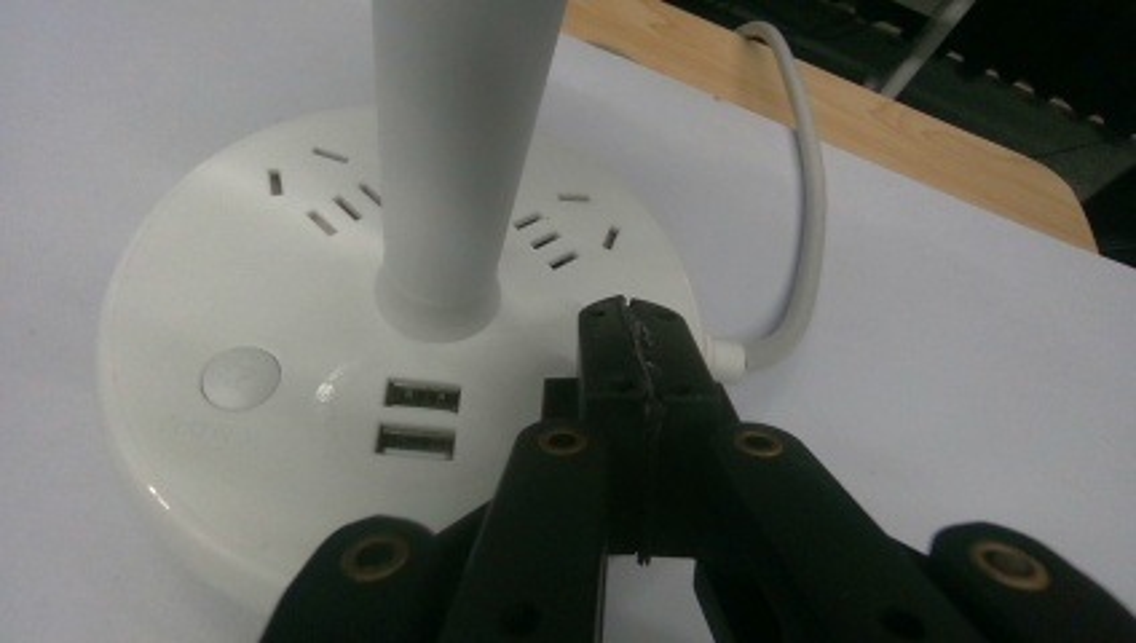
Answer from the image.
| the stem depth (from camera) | 8 centimetres |
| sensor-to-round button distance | 10 centimetres |
